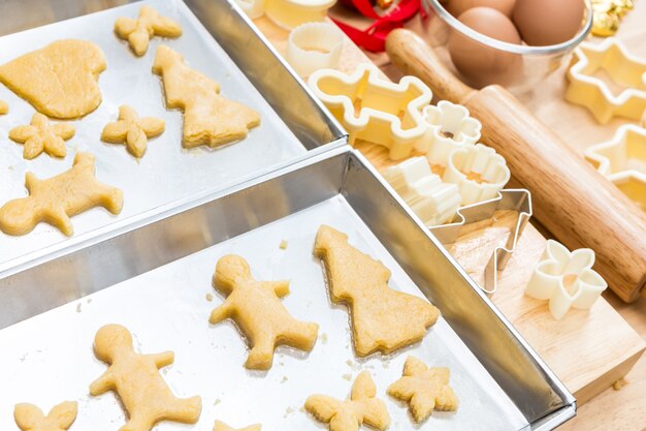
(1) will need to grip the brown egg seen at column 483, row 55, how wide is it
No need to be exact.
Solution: From the image, the width of the brown egg seen at column 483, row 55 is estimated at 5 cm.
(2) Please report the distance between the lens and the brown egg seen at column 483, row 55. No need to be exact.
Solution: The distance from the camera to the brown egg seen at column 483, row 55 is 77 cm.
